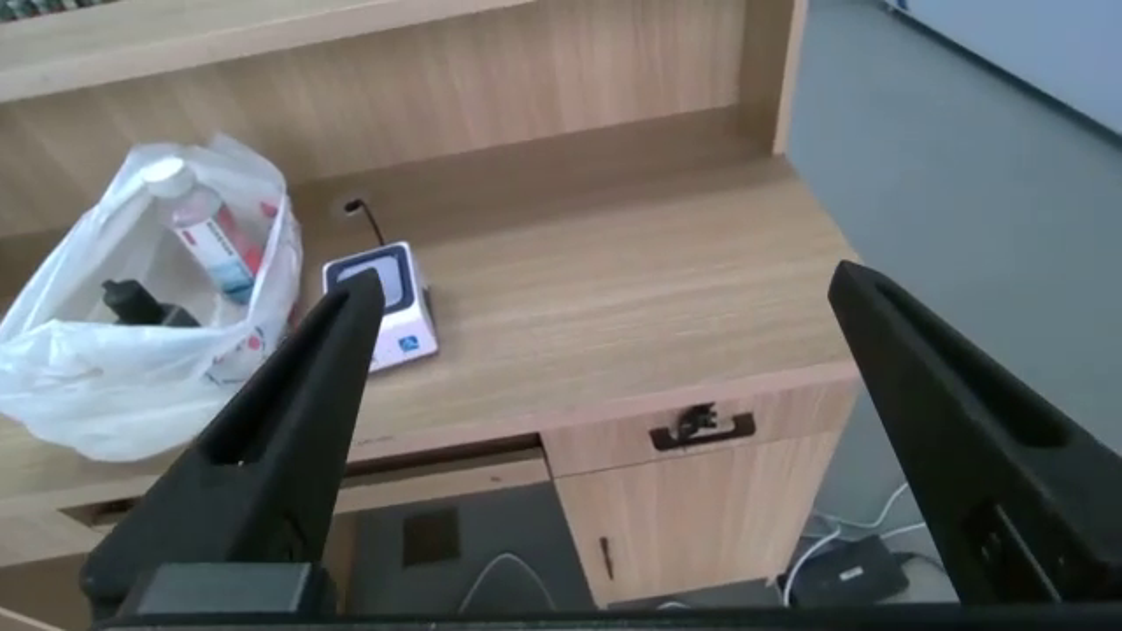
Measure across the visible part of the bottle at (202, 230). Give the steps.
Physical span ≈ 5.3 cm
Opposite edges: (185, 244), (228, 211)
Span in the image = √((228 - 185)² + (244 - 211)²) = 54 px
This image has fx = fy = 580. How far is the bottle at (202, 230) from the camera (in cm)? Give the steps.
Distance = focal length · physical span / span in the image = 580 · 5.3 / 54 = 56.9 cm
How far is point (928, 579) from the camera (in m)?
1.021
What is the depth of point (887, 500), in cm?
112.3
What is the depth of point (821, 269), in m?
0.603
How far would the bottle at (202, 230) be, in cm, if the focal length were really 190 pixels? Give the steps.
Distance = focal length · physical span / span in the image = 190 · 5.3 / 54 = 18.6 cm
